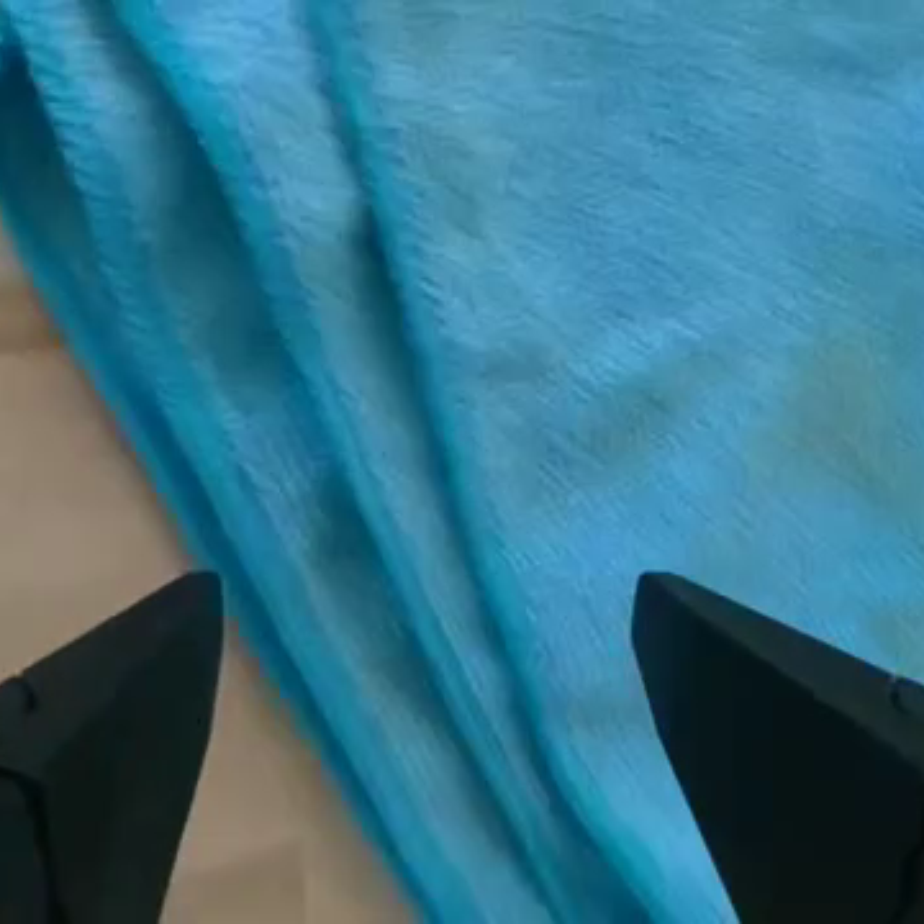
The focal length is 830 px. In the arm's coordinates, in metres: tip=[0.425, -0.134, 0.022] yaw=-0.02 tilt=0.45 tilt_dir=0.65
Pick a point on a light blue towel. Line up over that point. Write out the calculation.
Light blue towel: pixel (524, 278)
Spot straight below the gripper: (379, 579)
Gap right in the picture ≈ 0.025 m
Gap up in the picture ≈ 0.049 m
Picture right, in the arm's axes = (cos(yaw), sin(yaw)) = (cos(-0.02), sin(-0.02)) = (1.000, -0.020)
Picture up, in the arm's axes = (-sin(yaw), cos(yaw)) = (0.020, 1.000)
Move = gap right × picture right + gap up × picture up = 0.025 × (1.000, -0.020) + 0.049 × (0.020, 1.000) = (0.026, 0.049) m
Target = tip + move = (0.425, -0.134) + (0.026, 0.049) = (0.451, -0.085) m
Distance to move = √(0.026² + 0.049²) = 0.055 m
Lined up already (within 0.02 m)? 0.055 ≥ 0.02, so no
